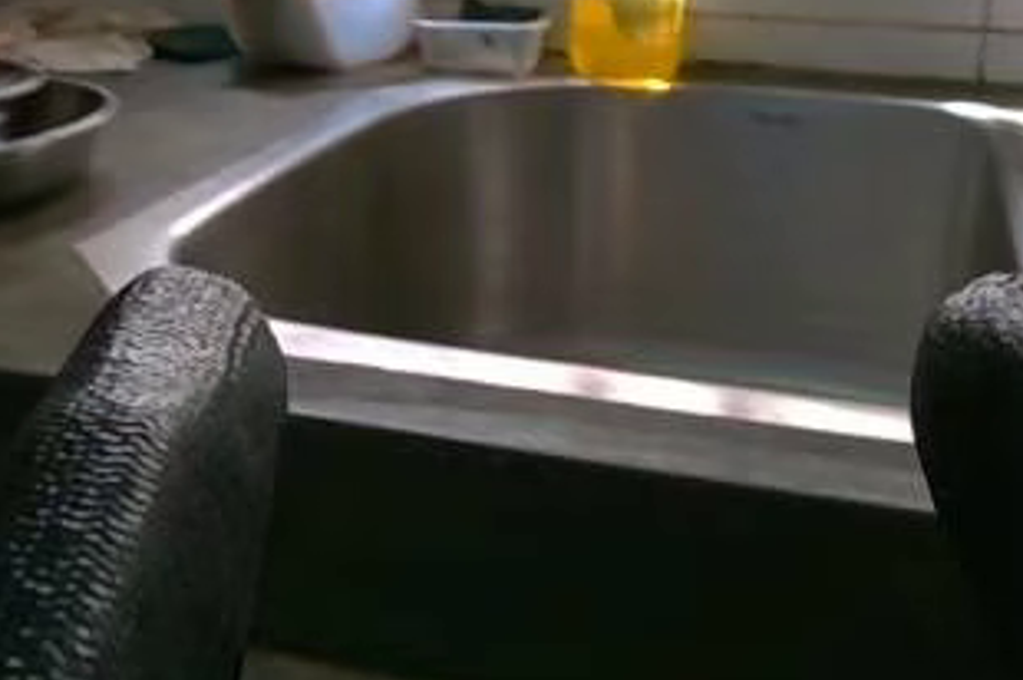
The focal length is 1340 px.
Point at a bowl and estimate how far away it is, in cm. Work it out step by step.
Location: (305, 28)
Endpoints: (229, 24), (410, 24)
Apparent size = 410 - 229 = 181 px
Real size: about 11.4 cm
Depth = focal length * real size / apparent size = 1340 * 11.4 / 181 = 84.4 cm
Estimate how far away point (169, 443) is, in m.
0.073
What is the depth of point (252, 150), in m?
0.655
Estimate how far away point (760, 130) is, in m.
0.812
